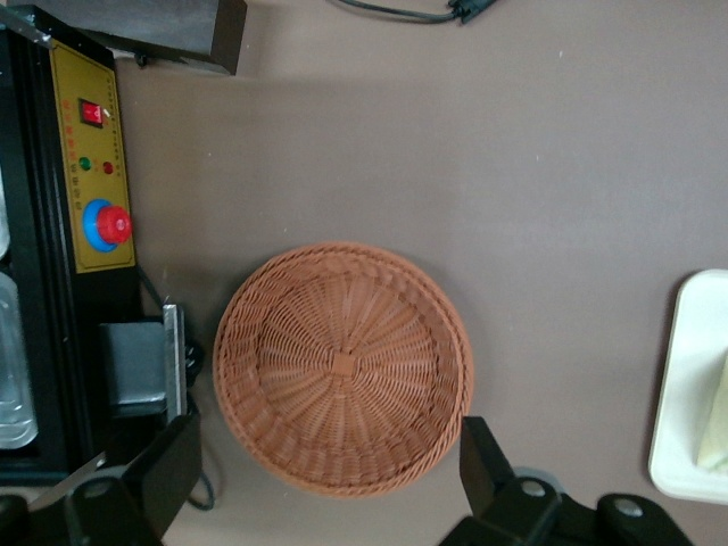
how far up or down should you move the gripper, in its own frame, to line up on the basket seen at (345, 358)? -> 0.101 metres down
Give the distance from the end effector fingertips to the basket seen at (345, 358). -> About 0.363 metres
